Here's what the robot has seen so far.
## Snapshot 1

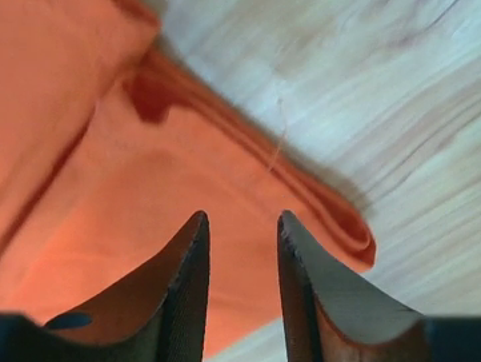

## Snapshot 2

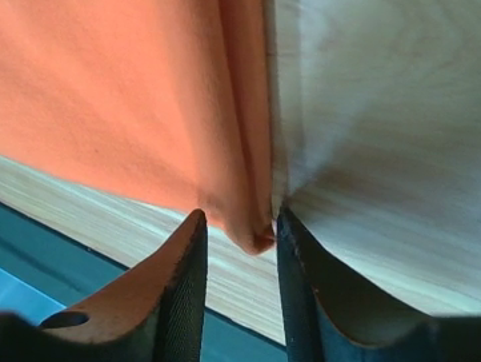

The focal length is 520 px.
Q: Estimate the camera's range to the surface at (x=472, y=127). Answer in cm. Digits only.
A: 9.2
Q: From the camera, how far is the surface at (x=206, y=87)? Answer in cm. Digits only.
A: 11.2
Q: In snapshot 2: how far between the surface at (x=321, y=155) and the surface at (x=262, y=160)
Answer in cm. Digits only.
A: 1.5
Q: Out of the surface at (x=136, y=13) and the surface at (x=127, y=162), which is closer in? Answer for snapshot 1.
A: surface at (x=136, y=13)
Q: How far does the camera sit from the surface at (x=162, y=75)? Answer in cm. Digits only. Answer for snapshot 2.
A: 11.9
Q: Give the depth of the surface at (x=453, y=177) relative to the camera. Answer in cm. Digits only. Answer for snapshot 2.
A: 10.4
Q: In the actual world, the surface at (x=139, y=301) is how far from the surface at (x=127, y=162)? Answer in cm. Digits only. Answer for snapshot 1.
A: 10.8
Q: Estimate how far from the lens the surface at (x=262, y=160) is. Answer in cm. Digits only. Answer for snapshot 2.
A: 12.7
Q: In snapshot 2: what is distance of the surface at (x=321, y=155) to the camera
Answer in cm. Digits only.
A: 12.0
